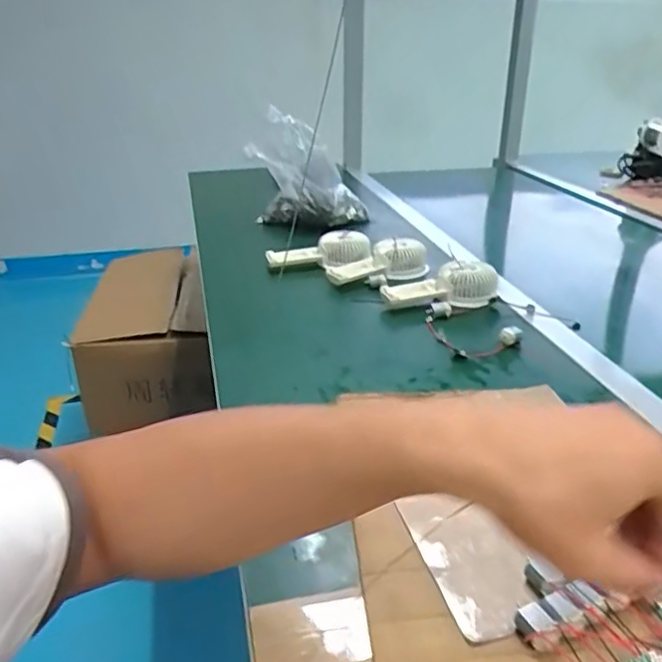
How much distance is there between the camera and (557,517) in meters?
0.287

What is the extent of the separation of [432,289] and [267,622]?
54.7 cm

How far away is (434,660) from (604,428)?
18.3 cm

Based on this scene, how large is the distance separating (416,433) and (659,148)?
139.3cm

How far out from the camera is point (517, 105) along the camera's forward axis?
1609 millimetres

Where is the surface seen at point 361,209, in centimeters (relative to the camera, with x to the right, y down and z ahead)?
(6.1, -23.9, 121.5)

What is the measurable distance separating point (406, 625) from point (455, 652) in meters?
0.034

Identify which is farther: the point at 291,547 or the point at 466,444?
the point at 291,547

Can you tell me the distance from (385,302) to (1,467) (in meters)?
0.587

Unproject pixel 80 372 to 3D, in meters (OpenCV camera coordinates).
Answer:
(-0.599, 0.100, 1.484)

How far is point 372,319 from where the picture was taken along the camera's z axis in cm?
84.4

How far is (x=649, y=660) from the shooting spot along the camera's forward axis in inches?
13.46

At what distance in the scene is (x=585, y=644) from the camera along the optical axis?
0.368 m

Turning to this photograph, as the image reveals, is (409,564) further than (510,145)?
No

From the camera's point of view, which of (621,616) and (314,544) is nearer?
(621,616)

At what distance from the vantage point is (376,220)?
1.224 meters

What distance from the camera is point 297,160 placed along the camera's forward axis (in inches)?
46.31

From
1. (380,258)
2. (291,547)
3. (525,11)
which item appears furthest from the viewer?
(525,11)

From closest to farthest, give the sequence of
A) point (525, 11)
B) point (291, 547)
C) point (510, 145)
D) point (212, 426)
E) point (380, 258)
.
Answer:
point (212, 426) → point (291, 547) → point (380, 258) → point (525, 11) → point (510, 145)

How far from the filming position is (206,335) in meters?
1.343

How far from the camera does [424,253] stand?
3.148ft

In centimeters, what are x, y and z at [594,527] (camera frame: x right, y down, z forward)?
(12.3, 9.1, 28.6)

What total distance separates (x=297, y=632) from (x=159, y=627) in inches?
28.35
